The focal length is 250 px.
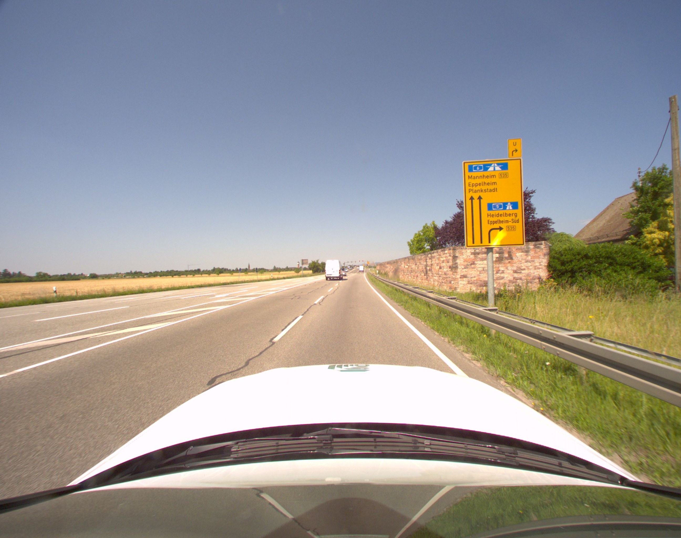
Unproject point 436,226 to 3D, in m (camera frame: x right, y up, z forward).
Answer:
(7.96, 3.52, 22.28)

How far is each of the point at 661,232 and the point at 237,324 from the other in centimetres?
1664

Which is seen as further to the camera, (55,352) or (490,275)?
(490,275)

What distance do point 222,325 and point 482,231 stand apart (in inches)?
338

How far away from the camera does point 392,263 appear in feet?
96.2

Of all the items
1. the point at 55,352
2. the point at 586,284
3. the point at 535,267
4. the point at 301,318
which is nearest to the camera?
the point at 55,352

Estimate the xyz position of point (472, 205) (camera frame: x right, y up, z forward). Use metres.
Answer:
(4.30, 2.07, 8.60)

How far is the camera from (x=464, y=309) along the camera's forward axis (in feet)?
18.7

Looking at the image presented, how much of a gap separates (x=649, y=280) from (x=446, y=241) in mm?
10410

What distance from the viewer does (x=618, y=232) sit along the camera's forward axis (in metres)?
18.2

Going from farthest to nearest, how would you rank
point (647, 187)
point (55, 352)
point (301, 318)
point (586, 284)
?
point (647, 187) > point (586, 284) > point (301, 318) > point (55, 352)

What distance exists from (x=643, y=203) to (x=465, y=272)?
40.4 ft

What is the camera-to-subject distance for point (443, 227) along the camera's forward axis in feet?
62.8

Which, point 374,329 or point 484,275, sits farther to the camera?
point 484,275

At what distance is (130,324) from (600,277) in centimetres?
1650

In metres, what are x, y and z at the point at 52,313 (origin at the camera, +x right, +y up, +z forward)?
(-11.29, -1.75, 9.81)

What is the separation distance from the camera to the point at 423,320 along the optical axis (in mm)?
7480

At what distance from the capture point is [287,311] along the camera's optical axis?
9.42 m

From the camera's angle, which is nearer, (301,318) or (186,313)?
(301,318)

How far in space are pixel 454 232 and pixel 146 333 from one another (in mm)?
17434

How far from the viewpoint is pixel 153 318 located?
814 centimetres

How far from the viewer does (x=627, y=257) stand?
409 inches

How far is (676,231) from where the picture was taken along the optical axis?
9732 mm
